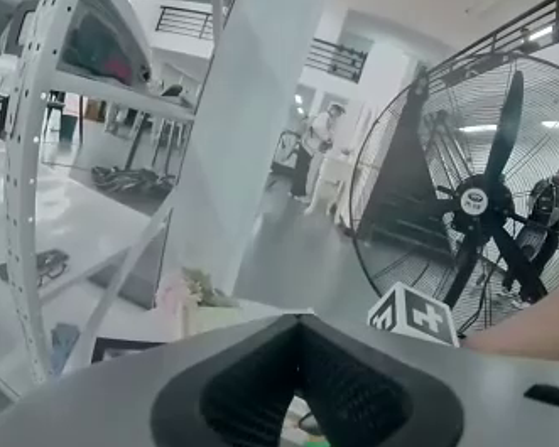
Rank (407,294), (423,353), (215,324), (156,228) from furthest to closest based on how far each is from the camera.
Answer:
(156,228) → (215,324) → (407,294) → (423,353)

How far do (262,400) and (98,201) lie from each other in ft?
3.38

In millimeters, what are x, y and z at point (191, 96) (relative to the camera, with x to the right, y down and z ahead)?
(-299, -415, 761)

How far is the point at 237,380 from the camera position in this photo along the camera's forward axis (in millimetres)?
75

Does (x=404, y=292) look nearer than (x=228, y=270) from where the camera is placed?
Yes

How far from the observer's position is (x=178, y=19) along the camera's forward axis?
392.6 cm

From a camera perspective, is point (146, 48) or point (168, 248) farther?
point (168, 248)

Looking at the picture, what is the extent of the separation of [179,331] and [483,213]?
0.69 meters

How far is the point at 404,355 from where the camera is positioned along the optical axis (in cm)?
7.5

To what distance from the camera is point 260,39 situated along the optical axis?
57.0cm

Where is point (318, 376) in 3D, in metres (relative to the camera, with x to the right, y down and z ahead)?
(0.015, 0.061, 0.094)

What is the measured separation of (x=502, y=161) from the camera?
0.47 m

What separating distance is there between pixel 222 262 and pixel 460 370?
0.75 meters

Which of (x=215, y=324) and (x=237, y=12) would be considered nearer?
(x=215, y=324)

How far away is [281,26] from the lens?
1.822 ft

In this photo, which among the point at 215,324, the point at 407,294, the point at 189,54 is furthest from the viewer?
the point at 189,54

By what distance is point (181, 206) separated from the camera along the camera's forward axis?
72.6 cm

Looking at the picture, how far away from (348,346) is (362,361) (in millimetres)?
10

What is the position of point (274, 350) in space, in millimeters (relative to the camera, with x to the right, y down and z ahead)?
(-2, 48, 93)

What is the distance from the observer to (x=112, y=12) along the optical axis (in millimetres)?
377

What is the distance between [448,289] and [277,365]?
2.525ft

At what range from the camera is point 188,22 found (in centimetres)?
394.2

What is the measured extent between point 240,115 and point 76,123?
3.41 m
